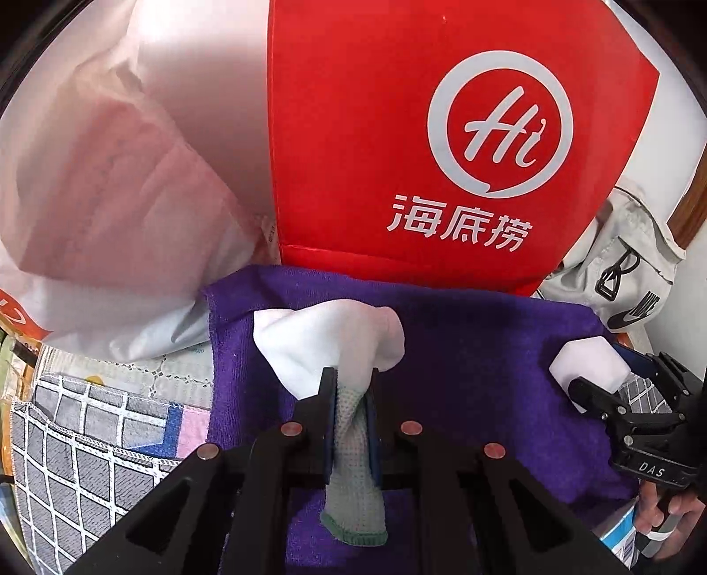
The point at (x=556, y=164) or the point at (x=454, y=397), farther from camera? the point at (x=454, y=397)
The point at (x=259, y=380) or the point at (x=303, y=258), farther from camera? the point at (x=303, y=258)
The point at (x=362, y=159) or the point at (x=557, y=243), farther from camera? the point at (x=557, y=243)
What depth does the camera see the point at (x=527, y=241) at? roughly 6 inches
